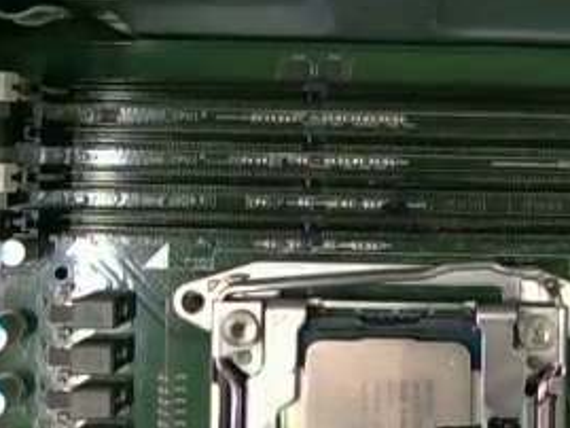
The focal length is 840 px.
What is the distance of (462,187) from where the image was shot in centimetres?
19.7

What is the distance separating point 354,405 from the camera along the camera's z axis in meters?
0.20

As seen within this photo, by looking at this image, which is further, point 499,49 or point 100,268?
point 100,268

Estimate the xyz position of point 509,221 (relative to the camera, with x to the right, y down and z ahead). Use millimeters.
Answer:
(53, 2, 196)

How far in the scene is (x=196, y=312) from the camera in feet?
0.69

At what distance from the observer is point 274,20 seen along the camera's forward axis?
180mm

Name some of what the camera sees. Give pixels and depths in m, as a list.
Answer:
- cpu cover (234, 405): 0.205 m

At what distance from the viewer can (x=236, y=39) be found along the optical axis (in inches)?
8.04

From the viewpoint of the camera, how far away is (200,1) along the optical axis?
17.1cm

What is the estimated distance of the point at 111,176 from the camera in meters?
0.21

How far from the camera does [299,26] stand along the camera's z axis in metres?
0.19

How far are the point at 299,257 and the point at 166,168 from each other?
0.04 meters

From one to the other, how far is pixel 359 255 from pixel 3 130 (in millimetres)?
84

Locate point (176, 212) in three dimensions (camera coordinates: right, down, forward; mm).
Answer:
(-25, -1, 208)

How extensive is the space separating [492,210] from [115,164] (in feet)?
0.29

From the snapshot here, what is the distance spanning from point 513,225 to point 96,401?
10.5 centimetres
